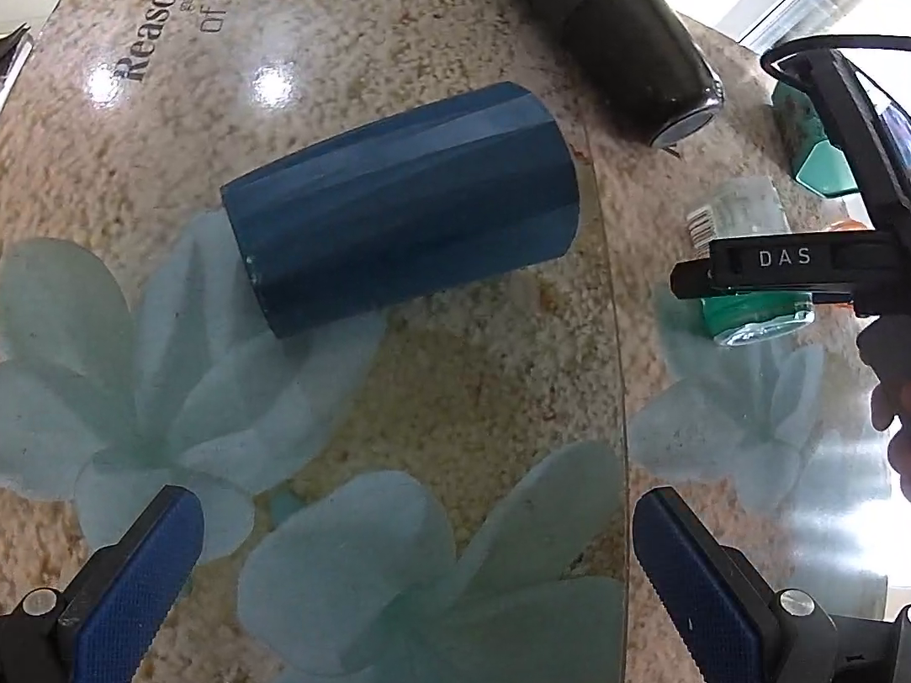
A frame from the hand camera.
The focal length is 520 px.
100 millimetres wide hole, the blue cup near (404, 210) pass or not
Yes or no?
Yes.
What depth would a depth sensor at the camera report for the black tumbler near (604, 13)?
Approximately 226 millimetres.
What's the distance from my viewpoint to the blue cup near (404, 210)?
Approximately 157 millimetres.
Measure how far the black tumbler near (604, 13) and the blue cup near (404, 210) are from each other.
Approximately 185 millimetres.
